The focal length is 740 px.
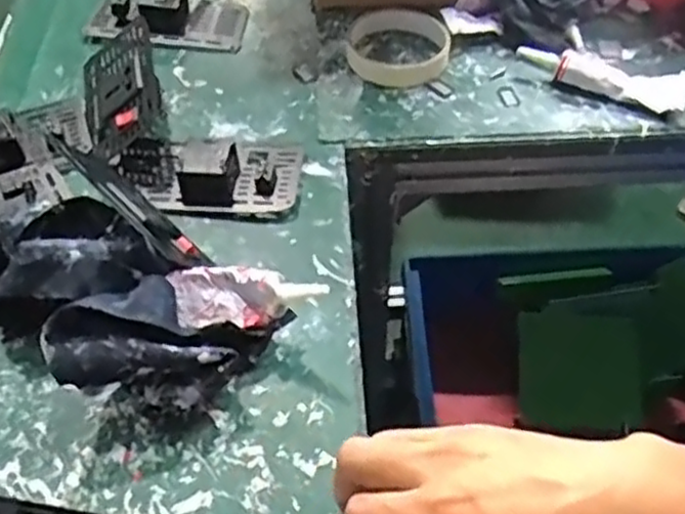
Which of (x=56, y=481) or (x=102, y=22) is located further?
(x=102, y=22)

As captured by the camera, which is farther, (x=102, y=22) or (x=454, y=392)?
(x=454, y=392)

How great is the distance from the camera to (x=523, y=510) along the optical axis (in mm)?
299

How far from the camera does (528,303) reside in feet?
3.51

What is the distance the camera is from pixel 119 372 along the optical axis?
0.37 metres

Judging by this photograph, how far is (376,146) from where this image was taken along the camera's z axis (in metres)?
0.55

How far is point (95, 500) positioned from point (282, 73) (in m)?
0.37

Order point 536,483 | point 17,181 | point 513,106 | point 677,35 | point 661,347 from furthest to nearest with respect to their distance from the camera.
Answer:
1. point 661,347
2. point 677,35
3. point 513,106
4. point 17,181
5. point 536,483

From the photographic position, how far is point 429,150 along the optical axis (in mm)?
555

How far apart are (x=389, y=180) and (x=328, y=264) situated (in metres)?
0.13

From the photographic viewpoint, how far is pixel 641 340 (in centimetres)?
106.2

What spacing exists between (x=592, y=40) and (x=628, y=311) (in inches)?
21.87

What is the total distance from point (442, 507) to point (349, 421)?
114mm

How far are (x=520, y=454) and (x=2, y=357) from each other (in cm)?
29.6

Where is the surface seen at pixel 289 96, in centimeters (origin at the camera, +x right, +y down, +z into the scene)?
(-4.2, -12.8, 58.8)

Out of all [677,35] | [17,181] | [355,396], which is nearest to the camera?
[355,396]

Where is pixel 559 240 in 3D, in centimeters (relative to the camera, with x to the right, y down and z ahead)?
(44.9, -3.5, 151.4)

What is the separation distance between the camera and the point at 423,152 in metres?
0.56

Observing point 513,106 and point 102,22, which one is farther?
point 102,22

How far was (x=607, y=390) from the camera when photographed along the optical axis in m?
1.03

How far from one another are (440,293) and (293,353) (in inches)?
25.40

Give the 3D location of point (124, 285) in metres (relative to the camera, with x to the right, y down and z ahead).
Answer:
(-0.123, 0.016, 0.417)

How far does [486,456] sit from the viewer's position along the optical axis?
1.052 feet
